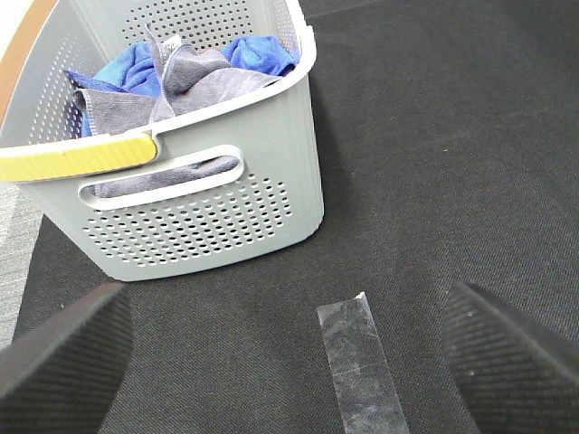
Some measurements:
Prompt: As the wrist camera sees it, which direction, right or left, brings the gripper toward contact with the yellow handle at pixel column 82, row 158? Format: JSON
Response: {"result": "left"}

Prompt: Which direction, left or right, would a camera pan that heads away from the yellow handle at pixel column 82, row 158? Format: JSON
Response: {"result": "right"}

